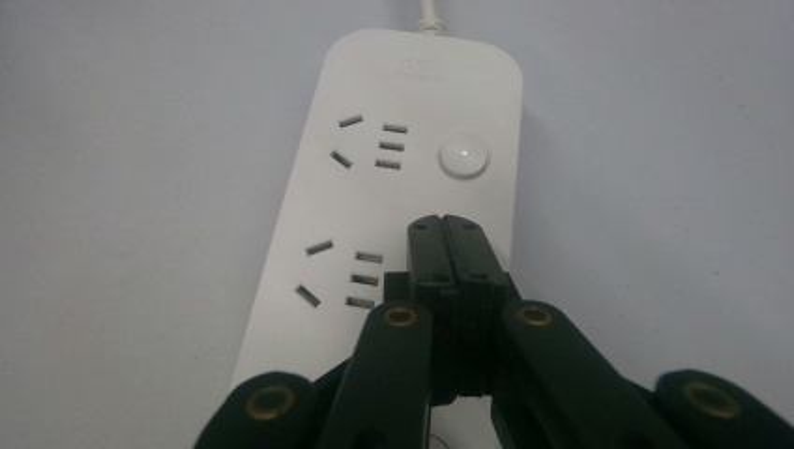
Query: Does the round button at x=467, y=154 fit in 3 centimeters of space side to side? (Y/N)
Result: Y
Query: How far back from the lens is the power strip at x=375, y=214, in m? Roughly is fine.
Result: Roughly 0.12 meters
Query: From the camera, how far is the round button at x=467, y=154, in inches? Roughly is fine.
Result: Roughly 5 inches
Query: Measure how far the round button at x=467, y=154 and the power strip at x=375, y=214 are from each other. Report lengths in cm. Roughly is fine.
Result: Roughly 3 centimeters
